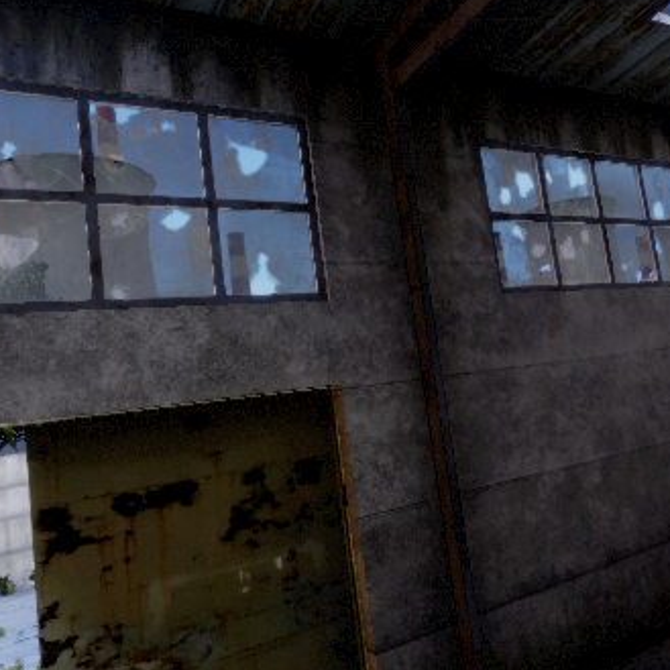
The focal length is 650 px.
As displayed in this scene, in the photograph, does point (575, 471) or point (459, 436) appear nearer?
point (459, 436)

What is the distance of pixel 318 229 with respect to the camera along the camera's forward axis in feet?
23.5

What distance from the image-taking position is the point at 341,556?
22.5 ft

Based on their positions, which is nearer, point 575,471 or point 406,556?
point 406,556

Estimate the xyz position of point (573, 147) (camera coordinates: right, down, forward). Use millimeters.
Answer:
(3516, -2746, 9122)

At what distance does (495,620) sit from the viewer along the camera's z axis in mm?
7299

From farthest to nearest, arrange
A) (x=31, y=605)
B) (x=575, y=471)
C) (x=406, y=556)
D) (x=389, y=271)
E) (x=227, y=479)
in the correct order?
(x=31, y=605) → (x=575, y=471) → (x=389, y=271) → (x=406, y=556) → (x=227, y=479)

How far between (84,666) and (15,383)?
242 centimetres

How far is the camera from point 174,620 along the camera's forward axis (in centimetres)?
611

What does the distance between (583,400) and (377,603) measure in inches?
151

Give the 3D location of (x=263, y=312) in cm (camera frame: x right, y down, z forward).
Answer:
(-68, -23, 668)

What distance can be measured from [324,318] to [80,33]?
3.55m

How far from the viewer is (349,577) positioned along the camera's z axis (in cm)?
687

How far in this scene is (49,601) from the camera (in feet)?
18.8

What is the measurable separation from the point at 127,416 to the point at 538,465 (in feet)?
15.8

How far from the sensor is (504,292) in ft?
26.9

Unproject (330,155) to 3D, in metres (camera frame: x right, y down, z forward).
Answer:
(-0.01, -2.02, 7.31)

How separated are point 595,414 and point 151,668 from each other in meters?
5.96

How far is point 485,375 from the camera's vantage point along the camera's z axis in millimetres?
7773

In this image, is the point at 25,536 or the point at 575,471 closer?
the point at 575,471

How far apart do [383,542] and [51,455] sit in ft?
10.7

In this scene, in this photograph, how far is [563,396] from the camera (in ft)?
27.1

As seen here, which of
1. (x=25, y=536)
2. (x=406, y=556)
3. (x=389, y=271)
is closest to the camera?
(x=406, y=556)
